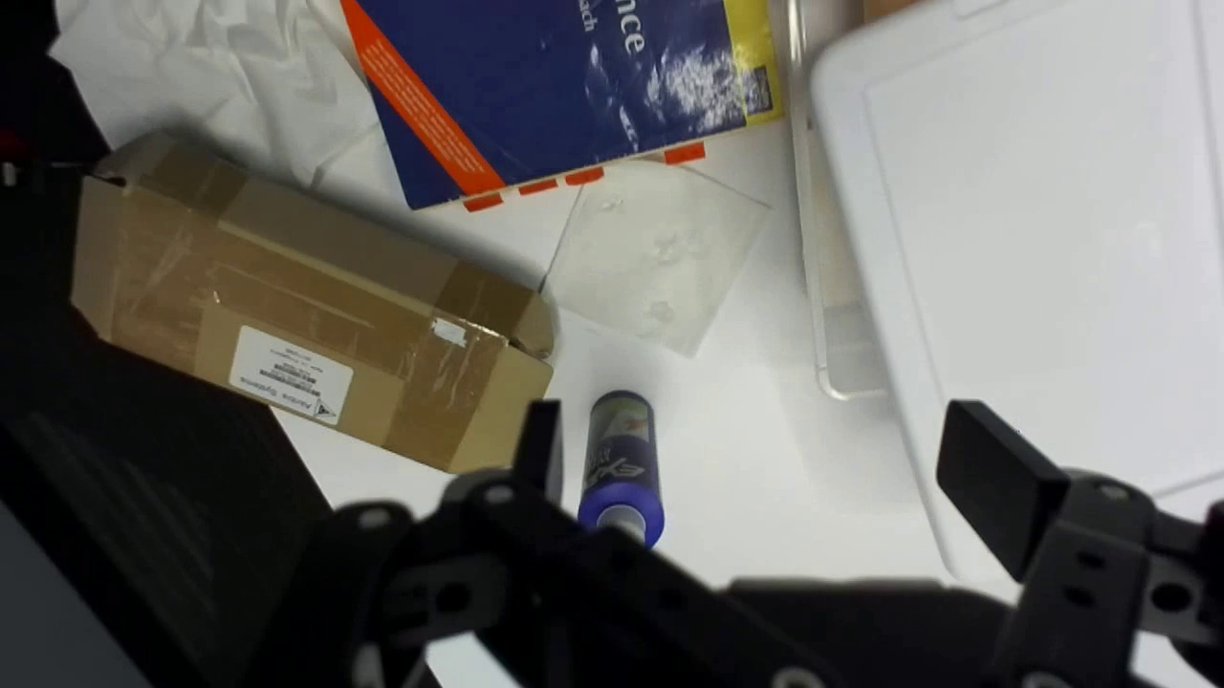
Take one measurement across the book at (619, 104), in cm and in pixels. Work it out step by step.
Real span ≈ 23.9 cm
Opposite edges: (375, 104), (774, 104)
Apparent span = 774 − 375 = 399 px
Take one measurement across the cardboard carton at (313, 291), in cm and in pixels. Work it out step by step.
Real span ≈ 14.2 cm
Opposite edges: (265, 401), (347, 214)
Apparent span = √((347 − 265)² + (401 − 214)²) = 204 px
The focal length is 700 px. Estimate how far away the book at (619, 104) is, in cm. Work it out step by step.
Distance from the camera = focal length × real span ÷ apparent span = 700 × 23.9 ÷ 399 = 41.9 cm
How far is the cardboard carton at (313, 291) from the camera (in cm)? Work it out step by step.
Distance from the camera = focal length × real span ÷ apparent span = 700 × 14.2 ÷ 204 = 48.7 cm
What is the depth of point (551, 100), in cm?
42.0
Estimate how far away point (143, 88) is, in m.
0.46
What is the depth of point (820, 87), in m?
0.34
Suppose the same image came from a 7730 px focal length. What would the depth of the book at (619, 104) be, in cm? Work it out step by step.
Distance from the camera = focal length × real span ÷ apparent span = 7730 × 23.9 ÷ 399 = 463.0 cm
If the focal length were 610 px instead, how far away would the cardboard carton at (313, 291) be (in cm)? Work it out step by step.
Distance from the camera = focal length × real span ÷ apparent span = 610 × 14.2 ÷ 204 = 42.5 cm
